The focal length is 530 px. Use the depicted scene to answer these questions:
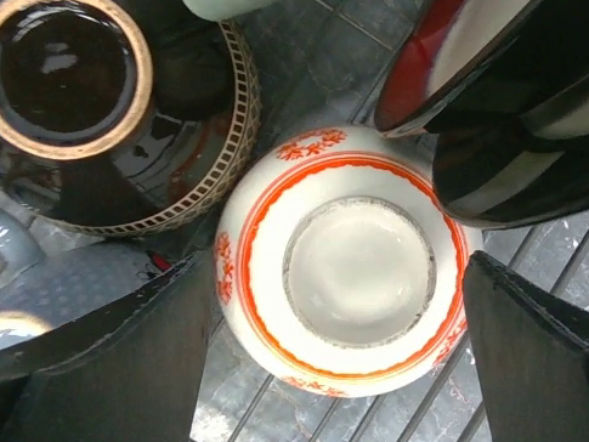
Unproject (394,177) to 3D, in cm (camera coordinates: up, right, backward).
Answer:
(1.5, 3.5, -17.8)

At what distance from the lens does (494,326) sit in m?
0.12

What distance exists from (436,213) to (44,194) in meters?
0.13

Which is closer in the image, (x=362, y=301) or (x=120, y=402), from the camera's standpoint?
(x=120, y=402)

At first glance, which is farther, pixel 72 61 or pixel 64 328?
pixel 72 61

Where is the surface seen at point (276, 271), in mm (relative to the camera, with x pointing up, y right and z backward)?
(-17, -5, -177)

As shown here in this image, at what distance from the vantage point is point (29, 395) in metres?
0.07

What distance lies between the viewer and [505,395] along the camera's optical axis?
10.8 cm

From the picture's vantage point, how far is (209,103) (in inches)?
7.24

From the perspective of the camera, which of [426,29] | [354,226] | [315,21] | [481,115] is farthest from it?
[315,21]

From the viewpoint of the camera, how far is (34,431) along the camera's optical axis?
67 millimetres

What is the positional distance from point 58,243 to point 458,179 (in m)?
0.19

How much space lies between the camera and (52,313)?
0.557 ft

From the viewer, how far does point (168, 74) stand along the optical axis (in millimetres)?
169

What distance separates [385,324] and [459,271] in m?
0.03

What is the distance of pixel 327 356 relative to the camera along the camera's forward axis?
0.592 feet

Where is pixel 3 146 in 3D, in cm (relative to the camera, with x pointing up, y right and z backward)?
(2.4, -9.0, -17.2)

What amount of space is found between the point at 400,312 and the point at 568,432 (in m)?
0.09

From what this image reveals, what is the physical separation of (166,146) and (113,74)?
0.03 meters

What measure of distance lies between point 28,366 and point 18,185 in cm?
12.2

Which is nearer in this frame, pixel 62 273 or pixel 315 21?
pixel 62 273

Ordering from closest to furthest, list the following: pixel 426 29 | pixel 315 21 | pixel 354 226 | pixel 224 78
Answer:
pixel 354 226 < pixel 224 78 < pixel 426 29 < pixel 315 21

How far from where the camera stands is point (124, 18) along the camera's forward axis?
16.2cm
